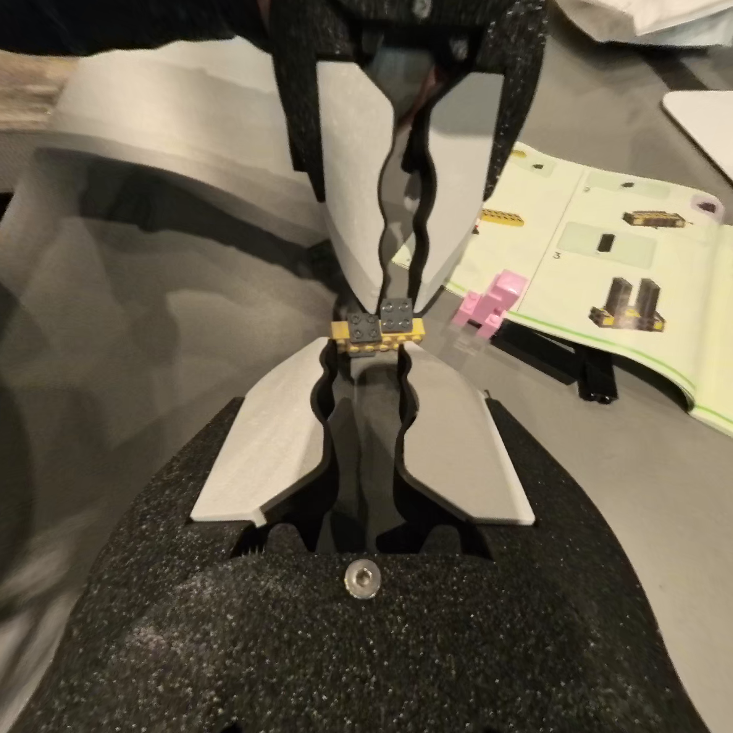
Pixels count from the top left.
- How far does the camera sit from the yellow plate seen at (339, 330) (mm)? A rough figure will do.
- about 153 mm
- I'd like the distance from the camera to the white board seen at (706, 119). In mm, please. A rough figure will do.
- about 292 mm
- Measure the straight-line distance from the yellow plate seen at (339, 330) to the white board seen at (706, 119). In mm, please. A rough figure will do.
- about 424 mm
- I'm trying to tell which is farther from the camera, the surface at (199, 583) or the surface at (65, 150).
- the surface at (65, 150)
